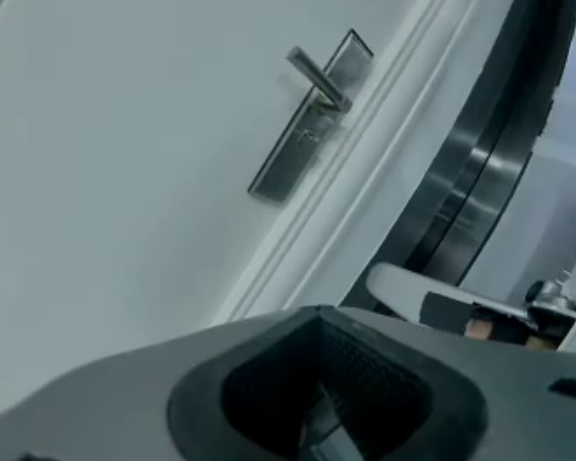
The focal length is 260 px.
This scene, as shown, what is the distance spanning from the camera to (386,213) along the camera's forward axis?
1.933ft

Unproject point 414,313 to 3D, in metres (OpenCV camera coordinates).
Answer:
(0.073, 0.051, 0.144)

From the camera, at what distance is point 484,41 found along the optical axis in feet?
1.553

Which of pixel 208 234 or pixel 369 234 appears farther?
pixel 369 234

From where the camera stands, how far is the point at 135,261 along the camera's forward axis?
0.398 m

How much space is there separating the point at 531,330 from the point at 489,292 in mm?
574

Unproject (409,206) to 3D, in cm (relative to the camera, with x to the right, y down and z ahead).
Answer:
(30.2, -5.3, 61.5)

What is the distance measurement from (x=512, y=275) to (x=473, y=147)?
0.327m

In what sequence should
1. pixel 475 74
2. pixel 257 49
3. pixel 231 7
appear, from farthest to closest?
1. pixel 475 74
2. pixel 257 49
3. pixel 231 7

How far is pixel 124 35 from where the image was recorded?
23.8 centimetres

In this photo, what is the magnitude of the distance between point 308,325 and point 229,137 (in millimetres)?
334

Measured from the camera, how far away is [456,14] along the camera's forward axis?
1.228 ft

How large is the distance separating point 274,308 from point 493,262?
52.6cm

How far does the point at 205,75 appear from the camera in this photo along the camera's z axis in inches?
12.13

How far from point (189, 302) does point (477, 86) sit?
863 mm

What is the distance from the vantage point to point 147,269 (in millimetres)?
415

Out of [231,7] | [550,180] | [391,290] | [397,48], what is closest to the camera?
[391,290]

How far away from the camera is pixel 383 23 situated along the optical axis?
37.1cm

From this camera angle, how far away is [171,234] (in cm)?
40.6

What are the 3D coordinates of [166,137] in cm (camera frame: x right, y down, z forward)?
(-16.8, -12.2, 32.9)

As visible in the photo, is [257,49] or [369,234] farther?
[369,234]

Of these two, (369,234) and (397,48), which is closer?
(397,48)

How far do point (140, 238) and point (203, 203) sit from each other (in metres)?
0.111
